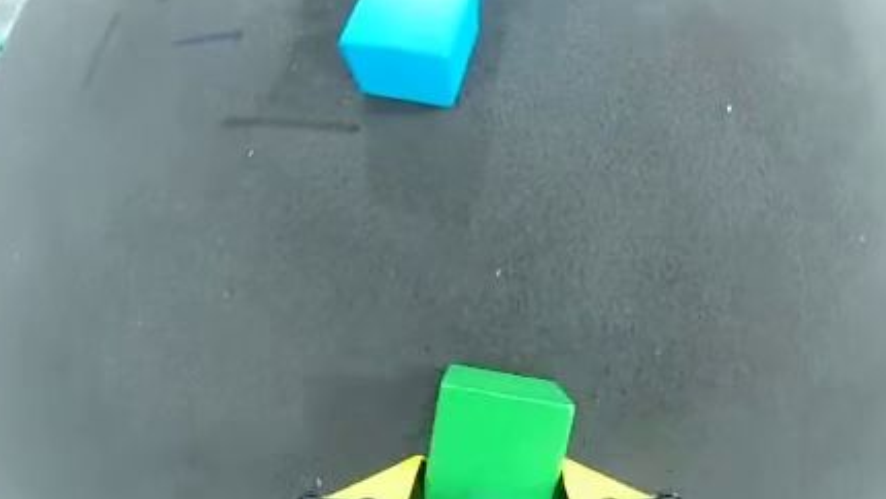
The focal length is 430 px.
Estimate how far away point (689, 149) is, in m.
0.125
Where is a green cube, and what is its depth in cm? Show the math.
Location: (501, 446)
Opposite edges: (431, 435), (563, 459)
Size in pixels = √((563 − 431)² + (459 − 435)²) = 134 px
True size ≈ 3.0 cm
Distance = focal length × true size ÷ size in pixels = 430 × 3.0 ÷ 134 = 9.6 cm
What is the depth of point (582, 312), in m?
0.123
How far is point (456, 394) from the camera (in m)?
0.091
